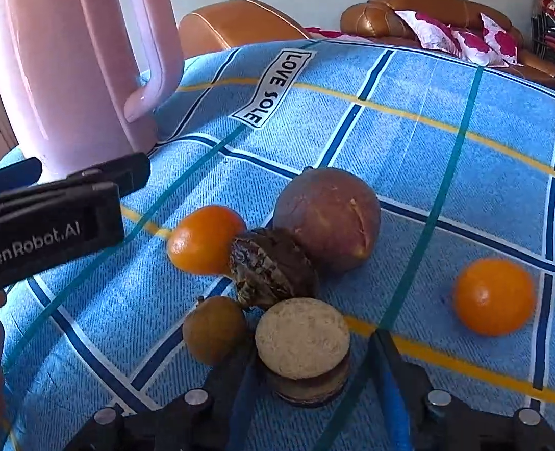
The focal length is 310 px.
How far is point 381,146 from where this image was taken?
0.20m

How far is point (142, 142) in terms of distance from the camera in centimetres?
25.5

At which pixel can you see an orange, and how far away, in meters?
[204, 239], 0.141 meters

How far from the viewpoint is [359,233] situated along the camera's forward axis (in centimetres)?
11.8

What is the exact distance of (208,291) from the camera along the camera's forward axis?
14.8 cm

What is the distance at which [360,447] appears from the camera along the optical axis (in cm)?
8.9

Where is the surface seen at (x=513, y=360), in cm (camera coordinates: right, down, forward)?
(10.2, 5.7, 9.8)

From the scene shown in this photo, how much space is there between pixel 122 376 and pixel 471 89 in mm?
287

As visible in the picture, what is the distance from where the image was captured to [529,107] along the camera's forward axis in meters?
0.17

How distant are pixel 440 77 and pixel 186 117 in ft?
0.74

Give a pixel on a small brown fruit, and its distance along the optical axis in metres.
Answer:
[215,329], 0.111 metres

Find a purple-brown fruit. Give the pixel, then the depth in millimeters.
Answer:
[329, 218], 118 millimeters

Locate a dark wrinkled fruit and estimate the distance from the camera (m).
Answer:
(272,267), 0.114 m

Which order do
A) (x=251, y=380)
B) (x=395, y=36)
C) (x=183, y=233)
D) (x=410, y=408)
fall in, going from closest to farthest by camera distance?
(x=410, y=408), (x=251, y=380), (x=183, y=233), (x=395, y=36)

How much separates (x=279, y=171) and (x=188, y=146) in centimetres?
7.5

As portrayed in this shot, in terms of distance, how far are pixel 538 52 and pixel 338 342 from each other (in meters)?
3.95

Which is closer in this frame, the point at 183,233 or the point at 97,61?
the point at 183,233

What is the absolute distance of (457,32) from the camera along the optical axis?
1.68 meters

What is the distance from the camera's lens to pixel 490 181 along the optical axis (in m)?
0.17

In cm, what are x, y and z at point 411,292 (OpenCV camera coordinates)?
(6.2, 3.0, 13.3)

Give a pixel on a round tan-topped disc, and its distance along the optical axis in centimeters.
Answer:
[303, 345], 9.6 centimeters
